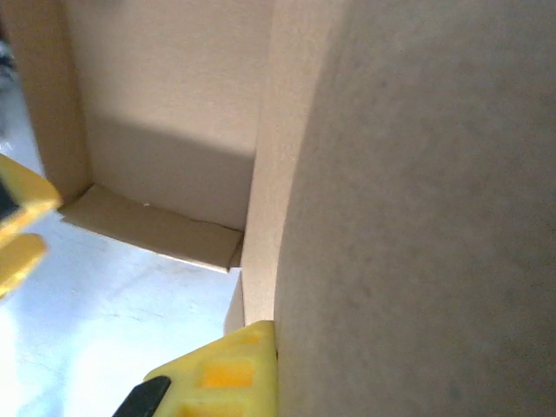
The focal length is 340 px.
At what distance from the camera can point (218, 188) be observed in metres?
0.260

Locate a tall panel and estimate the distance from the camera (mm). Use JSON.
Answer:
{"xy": [417, 218], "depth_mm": 43}

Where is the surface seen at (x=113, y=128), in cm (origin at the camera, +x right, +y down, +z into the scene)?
(-11.9, -6.1, 25.2)

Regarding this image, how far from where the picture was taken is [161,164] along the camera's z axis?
0.261 m

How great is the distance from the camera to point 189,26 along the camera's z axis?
20.2 cm

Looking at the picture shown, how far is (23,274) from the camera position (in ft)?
0.721

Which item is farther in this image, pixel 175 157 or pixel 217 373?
pixel 175 157

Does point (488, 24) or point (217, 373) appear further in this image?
point (217, 373)

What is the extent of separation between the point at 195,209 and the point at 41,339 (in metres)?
0.260

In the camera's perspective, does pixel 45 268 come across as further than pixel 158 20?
Yes

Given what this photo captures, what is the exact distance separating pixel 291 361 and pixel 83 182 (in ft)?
0.860

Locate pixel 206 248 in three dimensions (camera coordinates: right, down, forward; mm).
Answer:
(-52, 29, 261)

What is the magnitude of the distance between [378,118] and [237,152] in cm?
19.7

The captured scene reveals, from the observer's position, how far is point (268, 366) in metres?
0.067

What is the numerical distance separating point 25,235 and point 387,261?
25.9 cm

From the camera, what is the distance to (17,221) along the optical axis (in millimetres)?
162

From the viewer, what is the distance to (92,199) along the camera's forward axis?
27.5 centimetres

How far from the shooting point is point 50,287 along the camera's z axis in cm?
35.5
